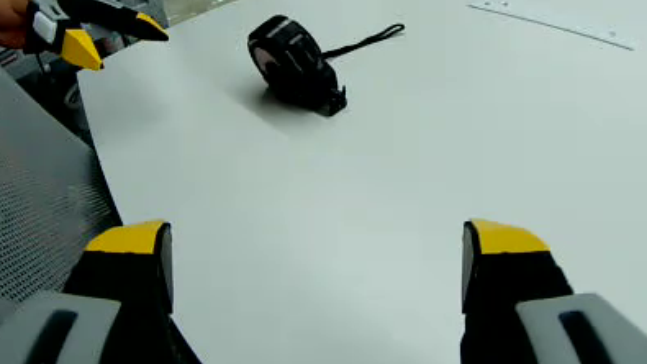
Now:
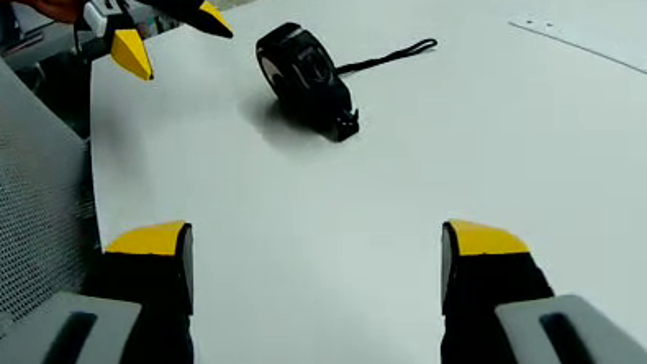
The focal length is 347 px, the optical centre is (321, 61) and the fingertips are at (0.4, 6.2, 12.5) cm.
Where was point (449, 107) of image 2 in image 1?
[424, 81]
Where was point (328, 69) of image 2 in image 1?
[316, 54]
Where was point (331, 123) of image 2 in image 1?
[323, 101]
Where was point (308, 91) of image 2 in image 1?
[302, 73]
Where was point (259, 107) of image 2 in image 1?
[252, 93]
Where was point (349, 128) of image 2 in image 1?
[338, 103]
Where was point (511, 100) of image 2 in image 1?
[479, 71]
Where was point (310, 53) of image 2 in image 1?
[300, 40]
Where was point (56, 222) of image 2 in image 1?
[77, 218]
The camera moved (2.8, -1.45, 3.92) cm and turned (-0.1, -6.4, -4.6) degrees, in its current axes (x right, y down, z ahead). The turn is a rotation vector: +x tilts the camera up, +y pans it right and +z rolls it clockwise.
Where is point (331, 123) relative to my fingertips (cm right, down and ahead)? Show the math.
Match in image 1: (323, 101)
Lens distortion: small
With the camera's turn undone = (323, 101) rotated by (0.1, 6.4, 4.6) degrees = (359, 102)
Shift in x = 359 - 331 = 28 px
Pixels from centre = 359 - 321 = 38 px
Depth = (focal length × move right - pixels from centre × move ahead) / shift = (347 × 2.8 - 38 × 3.92) / 28 = (971.6 - 148.96) / 28 = 822.64 / 28 = 29.4 cm
Right of the camera = (x - centre x) × depth / focal length = (331 - 321) × 29.4 / 347 = 0.8 cm
Down from the camera = (y - centre y) × depth / focal length = (123 - 61) × 29.4 / 347 = 5.3 cm
From the fingertips = (right, down, depth) - fingertips = (0.8, 5.3, 29.4) - (0.4, 6.2, 12.5) = (0.4, -0.9, 16.9) cm
Is that point where the fingertips would close? no
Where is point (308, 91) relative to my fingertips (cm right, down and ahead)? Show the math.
Match in image 1: (302, 73)
Lens distortion: small
With the camera's turn undone = (302, 73) rotated by (0.1, 6.4, 4.6) degrees = (340, 72)
Shift in x = 340 - 308 = 32 px
Pixels from centre = 340 - 321 = 19 px
Depth = (focal length × move right - pixels from centre × move ahead) / shift = (347 × 2.8 - 19 × 3.92) / 32 = (971.6 - 74.48) / 32 = 897.12 / 32 = 28.0 cm
Right of the camera = (x - centre x) × depth / focal length = (308 - 321) × 28.0 / 347 = -1.0 cm
Down from the camera = (y - centre y) × depth / focal length = (91 - 61) × 28.0 / 347 = 2.4 cm
From the fingertips = (right, down, depth) - fingertips = (-1.0, 2.4, 28.0) - (0.4, 6.2, 12.5) = (-1.4, -3.8, 15.5) cm
Is that point where the fingertips would close? no
